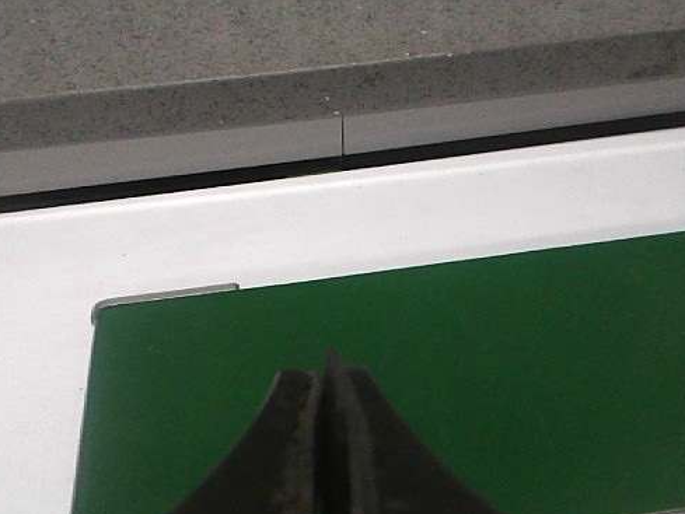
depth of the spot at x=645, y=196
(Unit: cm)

~51.6 cm

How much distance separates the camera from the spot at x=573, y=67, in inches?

~19.9 in

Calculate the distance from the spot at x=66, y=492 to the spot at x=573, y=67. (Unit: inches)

~17.1 in

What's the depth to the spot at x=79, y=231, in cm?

~50.7 cm

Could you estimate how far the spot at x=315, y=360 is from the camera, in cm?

~34.3 cm

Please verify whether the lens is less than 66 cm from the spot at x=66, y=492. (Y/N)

Y

